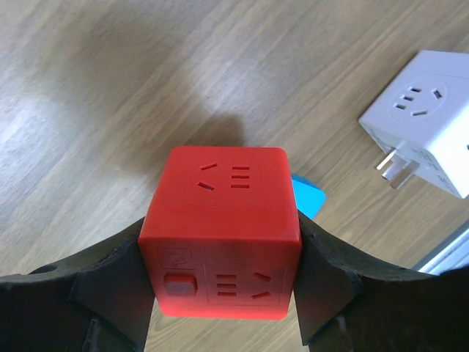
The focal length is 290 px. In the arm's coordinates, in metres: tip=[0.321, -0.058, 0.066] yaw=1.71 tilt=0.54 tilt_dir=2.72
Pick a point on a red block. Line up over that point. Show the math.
Red block: pixel (220, 241)
Going straight down, the gripper lands at: (208, 183)
Error right in the image ≈ -0.014 m (as if seen from straight overhead; perspective puts the point's pixel right of the landing spot)
Error up in the image ≈ 0.020 m (as if seen from straight overhead; perspective puts the point's pixel below the landing spot)
Image right, in the arm's axes = (cos(yaw), sin(yaw)) = (cos(1.71), sin(1.71)) = (-0.139, 0.990)
Image up, in the arm's axes = (-sin(yaw), cos(yaw)) = (-0.990, -0.139)
Move = error right × image right + error up × image up = -0.014 × (-0.139, 0.990) + 0.020 × (-0.990, -0.139) = (-0.018, -0.017) m
New position = tip + move = (0.321, -0.058) + (-0.018, -0.017) = (0.303, -0.075) m
Distance to move = √((-0.018)² + (-0.017)²) = 0.025 m
Lined up before the move (within 0.02 m)? 0.025 ≥ 0.02, so no
